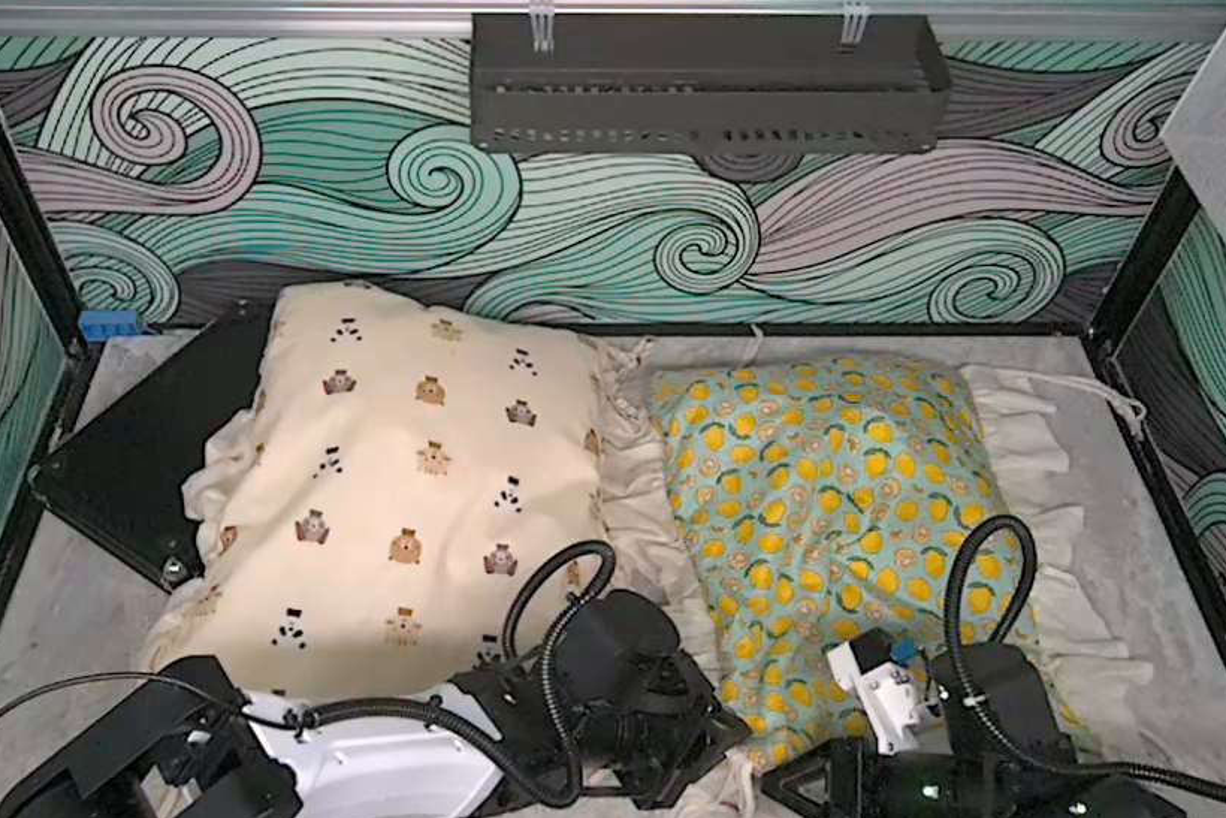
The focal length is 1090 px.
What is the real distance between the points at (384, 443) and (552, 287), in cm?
37.0
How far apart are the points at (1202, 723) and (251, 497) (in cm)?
83.9
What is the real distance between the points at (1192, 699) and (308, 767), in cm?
81.3
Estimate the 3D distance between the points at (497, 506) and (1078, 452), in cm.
62.4
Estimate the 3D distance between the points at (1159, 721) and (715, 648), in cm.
39.7
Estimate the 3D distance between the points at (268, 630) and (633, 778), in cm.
30.9
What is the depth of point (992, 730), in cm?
65.2
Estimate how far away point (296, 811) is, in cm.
47.1
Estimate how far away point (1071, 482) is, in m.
1.094
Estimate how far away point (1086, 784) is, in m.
0.643
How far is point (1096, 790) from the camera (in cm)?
63.9
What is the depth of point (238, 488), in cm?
94.0
